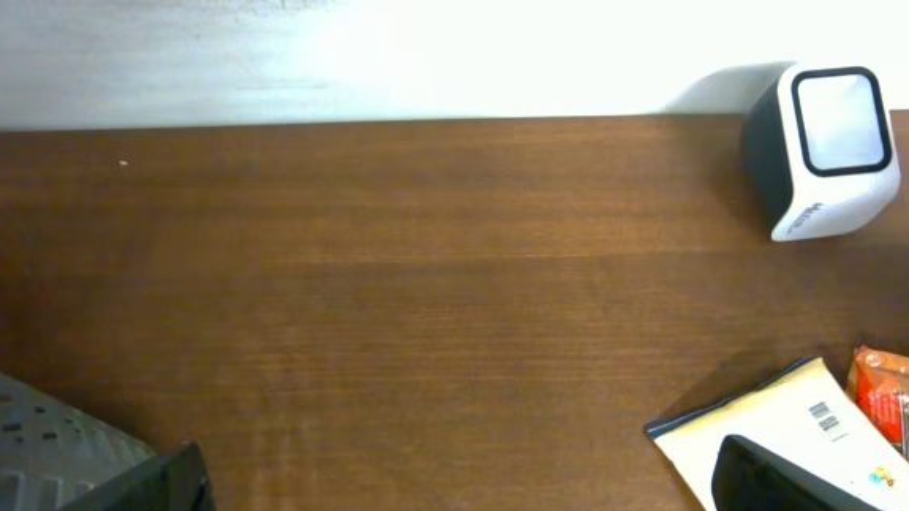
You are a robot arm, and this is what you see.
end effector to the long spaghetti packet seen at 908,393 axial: 22 centimetres
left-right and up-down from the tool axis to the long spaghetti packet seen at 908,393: 32 centimetres right; 15 centimetres down
